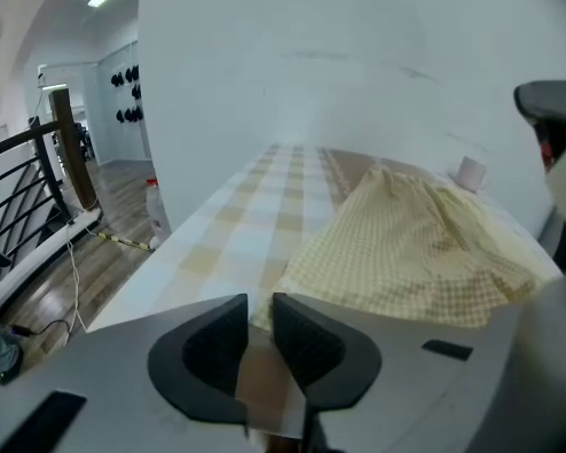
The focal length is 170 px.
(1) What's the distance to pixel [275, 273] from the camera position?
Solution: 13.5 cm
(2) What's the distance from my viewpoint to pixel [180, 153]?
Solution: 59.0 cm
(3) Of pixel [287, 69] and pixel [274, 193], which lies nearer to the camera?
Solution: pixel [274, 193]
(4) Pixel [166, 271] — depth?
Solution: 12.0 cm
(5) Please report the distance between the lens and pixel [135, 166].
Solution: 235.6 cm
